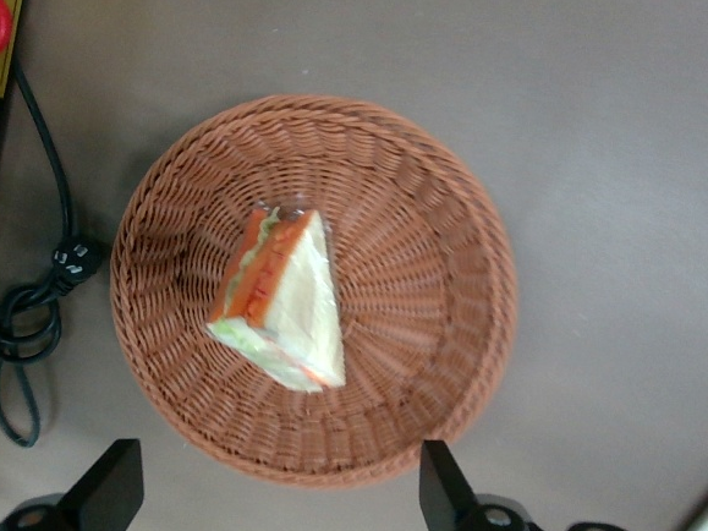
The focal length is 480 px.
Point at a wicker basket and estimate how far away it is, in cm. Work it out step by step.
Pixel: (421, 248)
Endpoints: (113, 291), (515, 291)
Apparent span = 515 - 113 = 402 px
Physical span ≈ 28.8 cm
Distance from the camera = focal length · physical span / apparent span = 480 · 28.8 / 402 = 34.4 cm
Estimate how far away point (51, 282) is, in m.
0.397
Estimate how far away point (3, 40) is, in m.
0.313
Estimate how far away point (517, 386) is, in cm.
39.3
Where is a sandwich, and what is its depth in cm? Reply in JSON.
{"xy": [274, 313], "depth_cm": 26.7}
